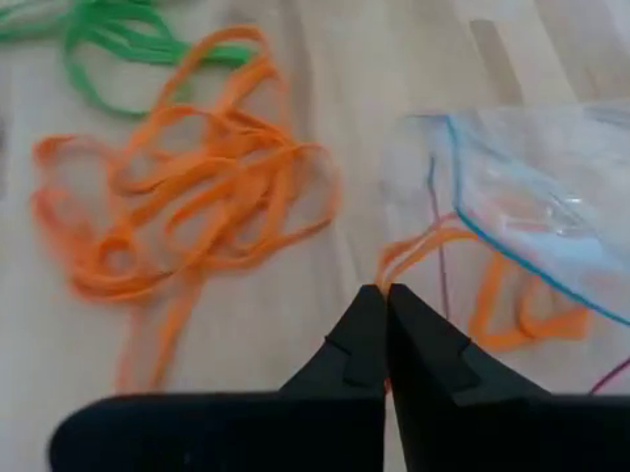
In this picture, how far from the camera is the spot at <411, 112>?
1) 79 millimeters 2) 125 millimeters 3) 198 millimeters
3) 198 millimeters

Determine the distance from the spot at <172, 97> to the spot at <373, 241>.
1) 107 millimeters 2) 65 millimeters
1) 107 millimeters

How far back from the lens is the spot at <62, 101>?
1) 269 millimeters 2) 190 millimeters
2) 190 millimeters

